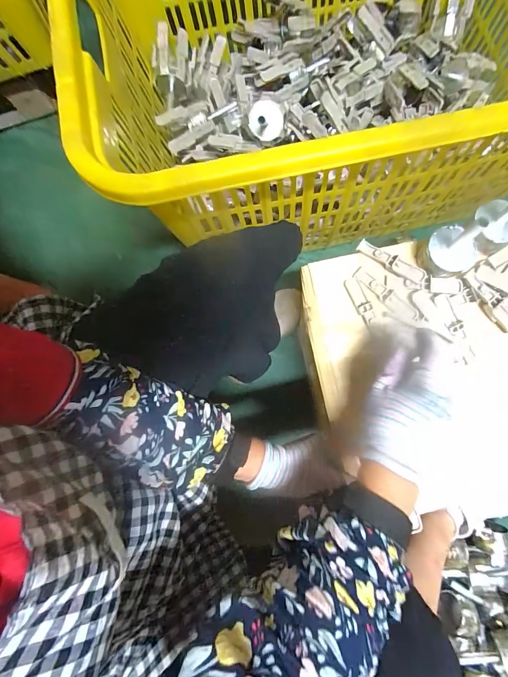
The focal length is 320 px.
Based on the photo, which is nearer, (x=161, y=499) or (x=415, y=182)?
(x=161, y=499)

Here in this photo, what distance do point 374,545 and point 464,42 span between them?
1011 mm

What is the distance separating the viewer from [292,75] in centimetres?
65.1

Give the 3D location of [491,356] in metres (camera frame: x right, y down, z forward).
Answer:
(0.321, 0.024, 0.385)

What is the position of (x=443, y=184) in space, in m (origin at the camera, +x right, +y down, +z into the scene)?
(0.328, -0.265, 0.497)

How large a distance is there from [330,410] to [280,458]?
0.300 feet

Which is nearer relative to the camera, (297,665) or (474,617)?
(297,665)

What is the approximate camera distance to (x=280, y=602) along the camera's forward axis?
23.5cm

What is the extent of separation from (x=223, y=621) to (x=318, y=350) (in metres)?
0.28

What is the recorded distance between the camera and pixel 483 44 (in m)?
0.63

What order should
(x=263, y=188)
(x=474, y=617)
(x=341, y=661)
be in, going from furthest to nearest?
(x=474, y=617) > (x=263, y=188) > (x=341, y=661)

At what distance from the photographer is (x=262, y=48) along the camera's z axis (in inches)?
25.62

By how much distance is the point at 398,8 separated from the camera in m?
0.63

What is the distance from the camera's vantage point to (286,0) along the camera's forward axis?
23.53 inches

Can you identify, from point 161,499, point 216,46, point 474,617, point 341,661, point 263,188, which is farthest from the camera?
point 216,46

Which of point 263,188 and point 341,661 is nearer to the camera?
point 341,661

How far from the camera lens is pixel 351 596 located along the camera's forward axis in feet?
0.73

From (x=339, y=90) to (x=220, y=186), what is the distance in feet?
1.43

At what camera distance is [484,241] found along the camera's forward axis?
1.239ft

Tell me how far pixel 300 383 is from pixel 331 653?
1.624ft

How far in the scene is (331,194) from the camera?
47.7cm

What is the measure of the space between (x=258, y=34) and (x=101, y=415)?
0.80 metres

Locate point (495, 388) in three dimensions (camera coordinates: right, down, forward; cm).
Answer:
(32.4, 6.6, 38.4)
